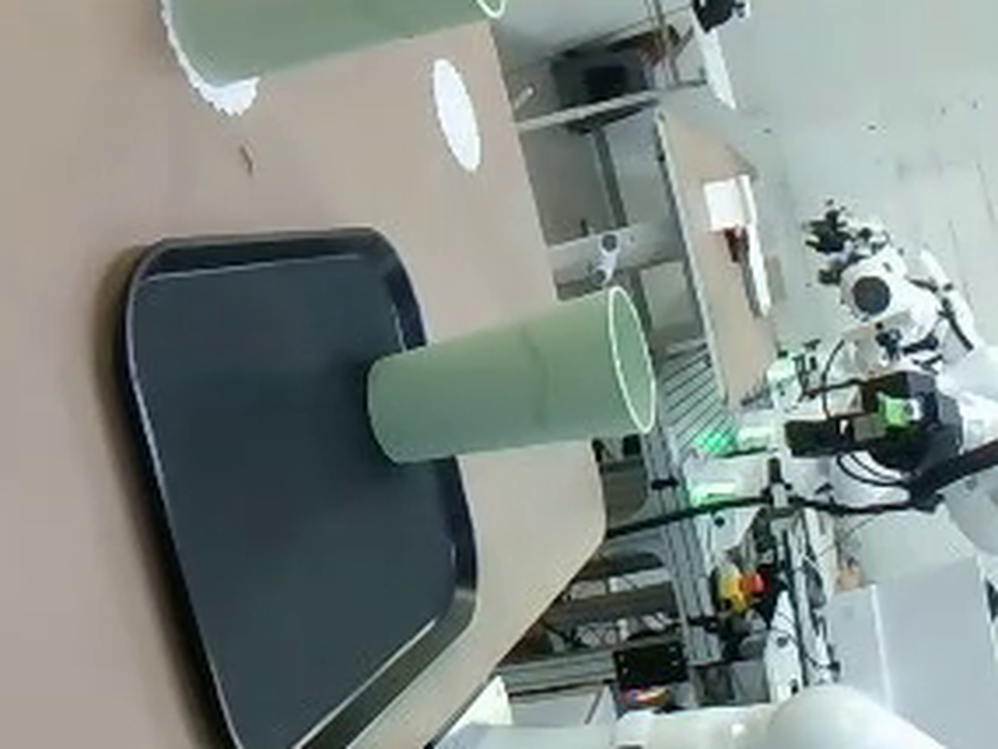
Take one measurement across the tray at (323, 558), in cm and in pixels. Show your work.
Actual size ≈ 26.2 cm
Edges: (244, 238), (363, 728)
Apparent size = √((363 - 244)² + (728 - 238)²) = 504 px
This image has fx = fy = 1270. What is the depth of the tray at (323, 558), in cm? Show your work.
Depth = focal length · actual size / apparent size = 1270 · 26.2 / 504 = 66.0 cm
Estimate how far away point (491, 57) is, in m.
1.197
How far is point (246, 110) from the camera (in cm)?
67.8
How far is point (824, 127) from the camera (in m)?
4.616
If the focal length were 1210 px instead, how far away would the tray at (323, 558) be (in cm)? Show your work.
Depth = focal length · actual size / apparent size = 1210 · 26.2 / 504 = 62.9 cm
